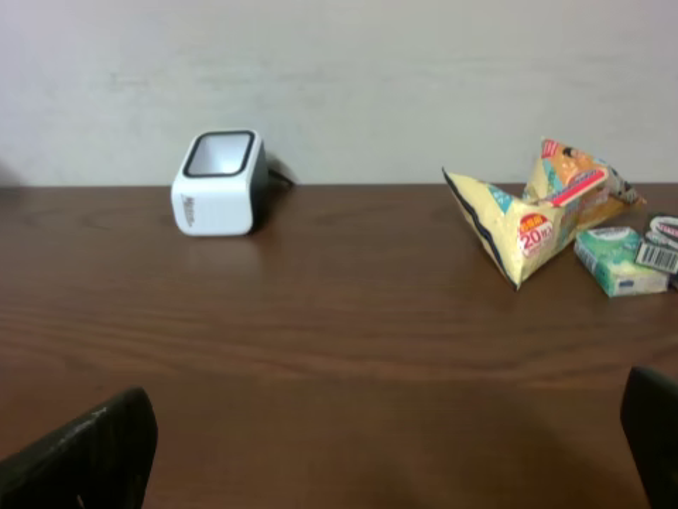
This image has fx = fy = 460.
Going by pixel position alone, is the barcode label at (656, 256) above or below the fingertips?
above
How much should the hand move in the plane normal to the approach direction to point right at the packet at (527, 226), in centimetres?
right 13.0, down 7.5
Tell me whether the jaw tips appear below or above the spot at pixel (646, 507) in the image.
above
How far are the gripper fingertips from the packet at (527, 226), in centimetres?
34.0
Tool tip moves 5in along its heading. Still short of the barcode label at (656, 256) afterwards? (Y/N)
Y
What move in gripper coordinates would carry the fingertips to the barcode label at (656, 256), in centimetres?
right 22.7, down 8.7, forward 26.9
